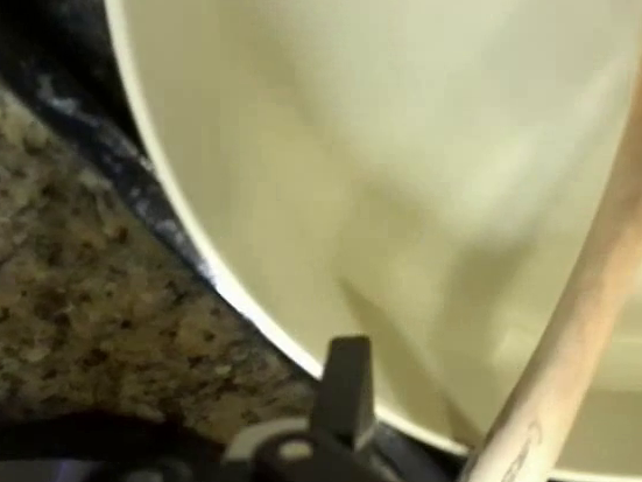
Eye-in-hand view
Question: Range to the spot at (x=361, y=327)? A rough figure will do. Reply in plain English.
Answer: From the viewpoint of this photo, the spot at (x=361, y=327) is 0.25 metres away.

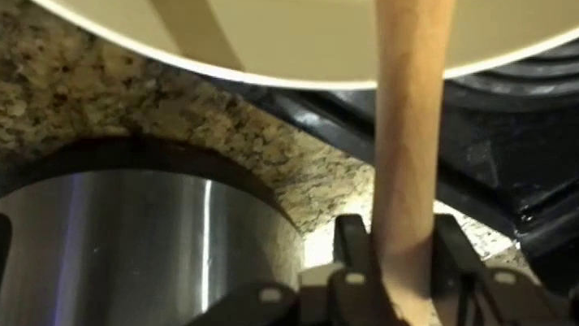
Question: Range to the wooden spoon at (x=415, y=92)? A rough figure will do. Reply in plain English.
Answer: From the viewpoint of this photo, the wooden spoon at (x=415, y=92) is 0.15 metres away.

